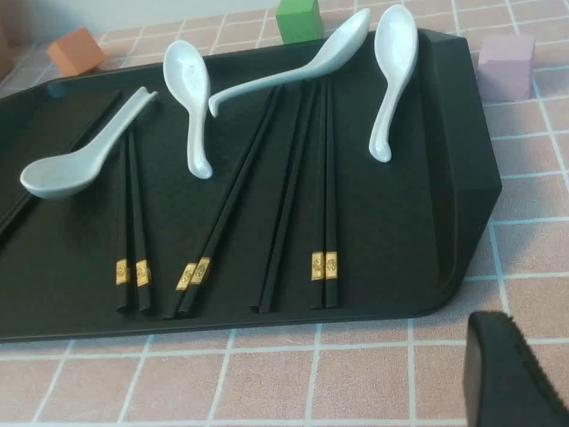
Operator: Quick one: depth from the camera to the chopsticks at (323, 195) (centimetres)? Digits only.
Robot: 36.2
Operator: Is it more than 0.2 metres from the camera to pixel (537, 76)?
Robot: yes
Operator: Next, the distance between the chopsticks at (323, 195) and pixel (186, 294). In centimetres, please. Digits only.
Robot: 10.9
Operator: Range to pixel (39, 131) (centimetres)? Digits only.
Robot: 53.8
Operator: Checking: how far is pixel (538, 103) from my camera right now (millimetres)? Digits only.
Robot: 373
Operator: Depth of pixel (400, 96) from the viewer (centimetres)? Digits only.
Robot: 41.7
